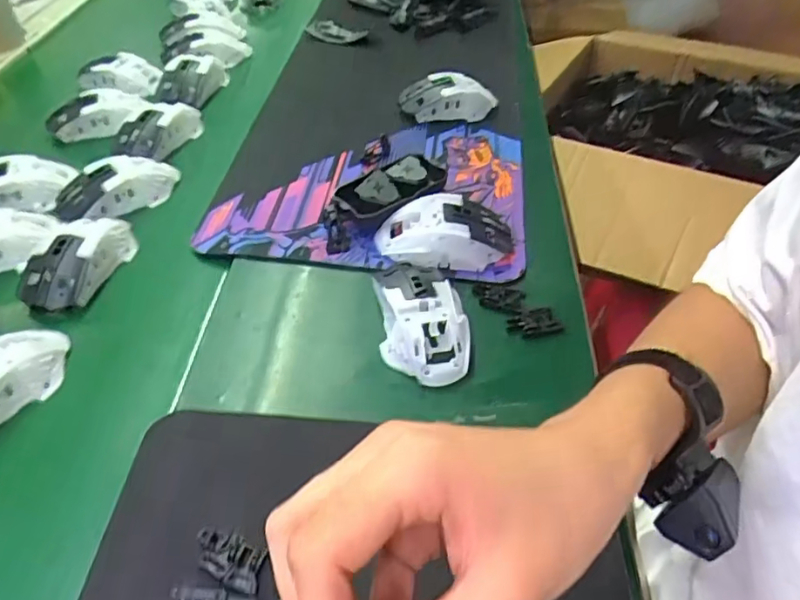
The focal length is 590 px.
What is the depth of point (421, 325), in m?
0.44
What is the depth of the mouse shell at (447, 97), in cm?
68.5
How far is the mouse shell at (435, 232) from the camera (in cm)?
51.7
